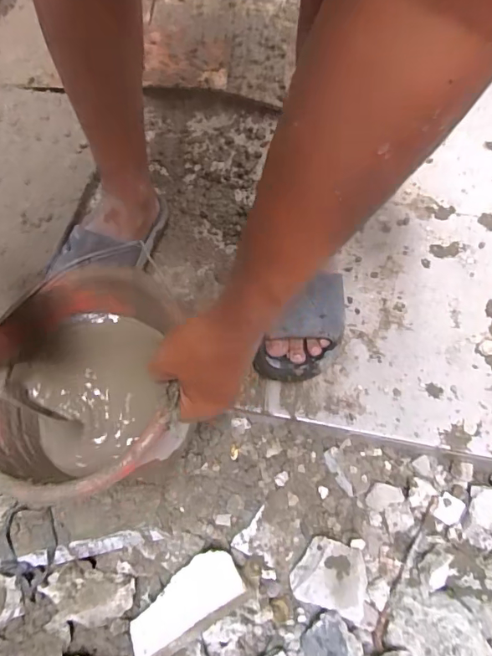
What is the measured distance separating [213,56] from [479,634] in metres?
1.005

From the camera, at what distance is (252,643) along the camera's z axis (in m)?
0.588

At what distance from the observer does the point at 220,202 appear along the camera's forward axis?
0.781 meters

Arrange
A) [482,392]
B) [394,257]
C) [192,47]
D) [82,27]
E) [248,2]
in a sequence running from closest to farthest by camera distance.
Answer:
[82,27] → [482,392] → [394,257] → [192,47] → [248,2]

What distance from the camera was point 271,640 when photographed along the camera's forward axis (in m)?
0.585

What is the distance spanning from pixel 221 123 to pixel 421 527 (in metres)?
0.745

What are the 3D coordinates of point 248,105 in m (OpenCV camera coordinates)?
(0.006, -0.421, 0.885)

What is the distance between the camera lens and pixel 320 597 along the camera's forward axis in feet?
1.824

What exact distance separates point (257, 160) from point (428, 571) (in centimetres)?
67.9

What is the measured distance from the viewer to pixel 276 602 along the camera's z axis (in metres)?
0.579

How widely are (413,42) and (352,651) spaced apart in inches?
22.89

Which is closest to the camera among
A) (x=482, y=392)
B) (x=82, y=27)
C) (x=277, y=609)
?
(x=82, y=27)

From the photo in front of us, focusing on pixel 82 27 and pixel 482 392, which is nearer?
pixel 82 27

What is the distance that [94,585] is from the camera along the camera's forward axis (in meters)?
0.573

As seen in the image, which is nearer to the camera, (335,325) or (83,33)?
(83,33)

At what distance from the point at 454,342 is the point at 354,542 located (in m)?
0.311

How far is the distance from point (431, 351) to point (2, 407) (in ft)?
1.821

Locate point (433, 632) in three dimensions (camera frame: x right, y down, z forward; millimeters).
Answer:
(221, 357, 549)

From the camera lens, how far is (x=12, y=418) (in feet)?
1.689

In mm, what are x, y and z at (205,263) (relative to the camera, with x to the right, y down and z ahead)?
(-63, -101, 728)

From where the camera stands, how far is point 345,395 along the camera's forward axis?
2.088 ft

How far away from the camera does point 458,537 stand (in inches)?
23.61
